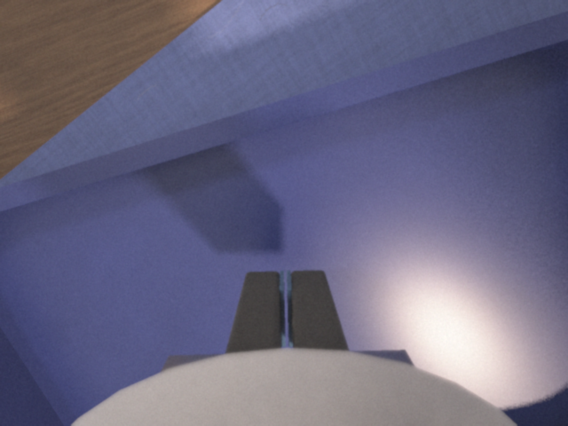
- Find the left/right offset of the tray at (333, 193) relative to the tips of the gripper.
- right: 21 mm
- Q: fingertip offset to the point at (63, 343) in gripper frame?
- left: 115 mm, down: 42 mm, forward: 26 mm
- Side of the point at (483, 253) with respect to the end effector: left or right?
- right
- How far does the arm still need to advance before the fingertips are even with the tray?
- roughly 23 mm
